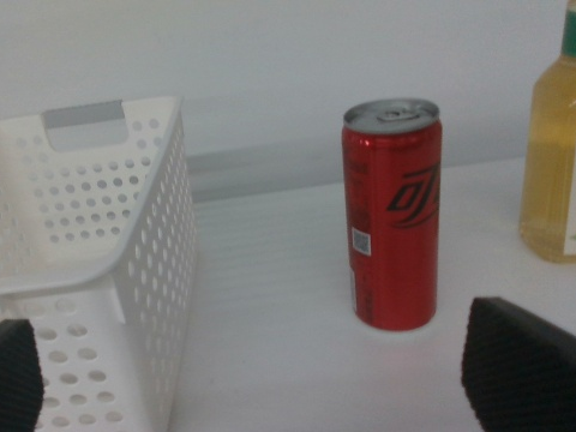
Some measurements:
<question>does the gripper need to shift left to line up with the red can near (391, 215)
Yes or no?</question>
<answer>no</answer>
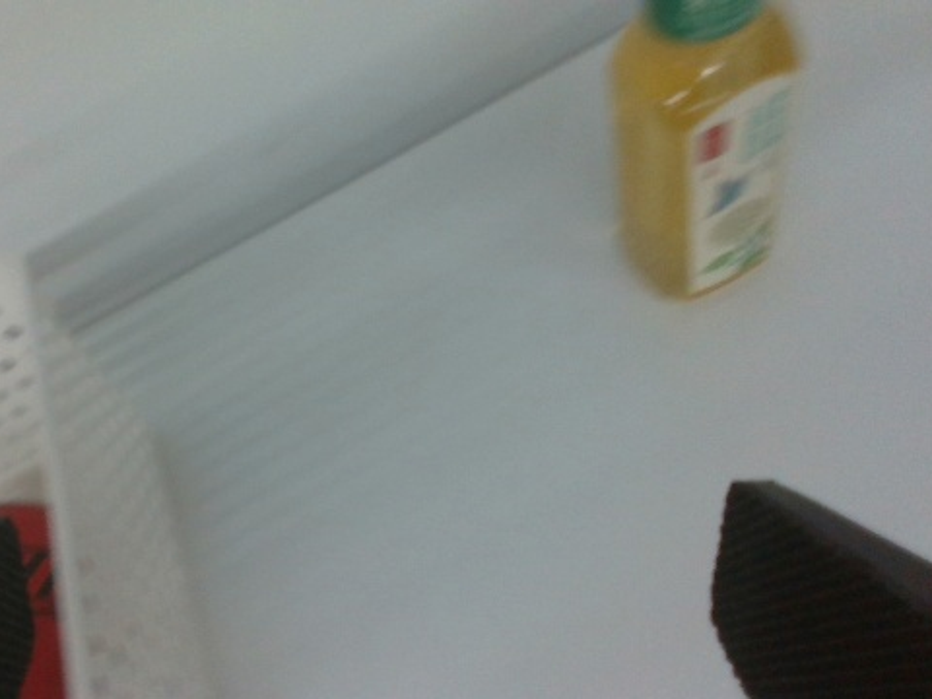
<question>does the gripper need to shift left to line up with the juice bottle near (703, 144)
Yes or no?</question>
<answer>no</answer>
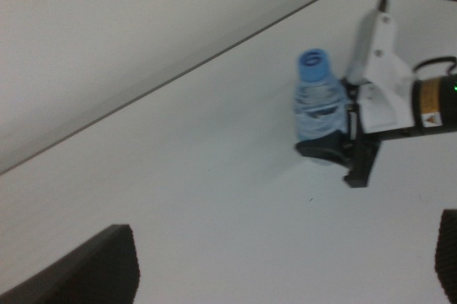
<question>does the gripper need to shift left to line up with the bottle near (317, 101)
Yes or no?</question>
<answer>no</answer>
